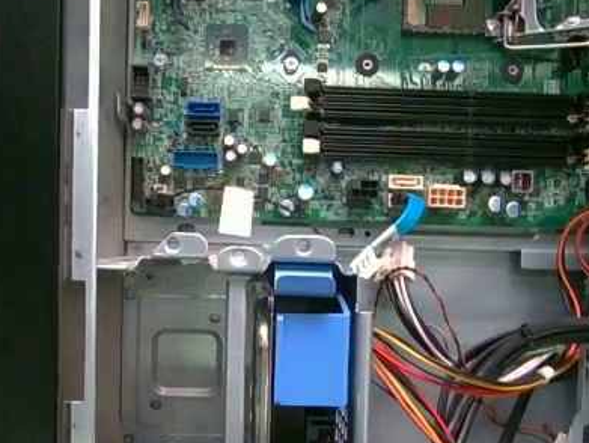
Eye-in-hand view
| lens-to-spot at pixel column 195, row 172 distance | 0.303 m |
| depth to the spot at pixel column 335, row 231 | 0.321 m |
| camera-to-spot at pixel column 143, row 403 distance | 0.311 m |
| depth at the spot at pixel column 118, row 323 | 0.303 m |
